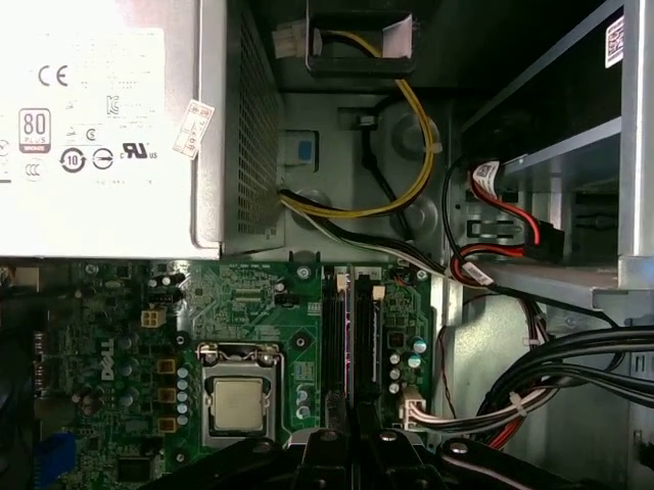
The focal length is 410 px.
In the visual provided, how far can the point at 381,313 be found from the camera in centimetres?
24.3

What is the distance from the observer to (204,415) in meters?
0.248

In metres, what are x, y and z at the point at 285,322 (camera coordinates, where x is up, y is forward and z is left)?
(-0.044, 0.252, 0.025)

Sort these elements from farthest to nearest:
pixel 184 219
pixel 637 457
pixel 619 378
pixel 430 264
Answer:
1. pixel 637 457
2. pixel 430 264
3. pixel 619 378
4. pixel 184 219

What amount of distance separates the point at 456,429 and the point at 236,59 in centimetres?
19.7

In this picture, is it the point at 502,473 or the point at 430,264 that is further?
the point at 430,264

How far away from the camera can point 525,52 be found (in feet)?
0.589

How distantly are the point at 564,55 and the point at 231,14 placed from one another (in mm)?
115

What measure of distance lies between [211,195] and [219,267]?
0.149 metres

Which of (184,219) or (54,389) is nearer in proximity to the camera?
(184,219)

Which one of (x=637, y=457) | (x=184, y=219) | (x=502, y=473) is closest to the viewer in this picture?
(x=502, y=473)

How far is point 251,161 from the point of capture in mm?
149

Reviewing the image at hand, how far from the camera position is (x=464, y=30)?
0.525 feet

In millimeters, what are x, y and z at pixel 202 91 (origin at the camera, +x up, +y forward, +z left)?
(42, 107, 33)

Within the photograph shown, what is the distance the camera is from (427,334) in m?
0.253

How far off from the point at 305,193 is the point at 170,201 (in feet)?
0.514

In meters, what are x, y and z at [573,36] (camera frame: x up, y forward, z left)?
(0.073, 0.135, -0.084)

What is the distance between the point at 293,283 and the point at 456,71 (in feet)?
0.494

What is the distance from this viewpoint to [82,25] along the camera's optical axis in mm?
107

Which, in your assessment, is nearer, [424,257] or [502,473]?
[502,473]

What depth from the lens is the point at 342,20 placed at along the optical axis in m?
0.112

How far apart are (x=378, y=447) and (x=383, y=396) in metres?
0.151

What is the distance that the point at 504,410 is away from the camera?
19.9 cm
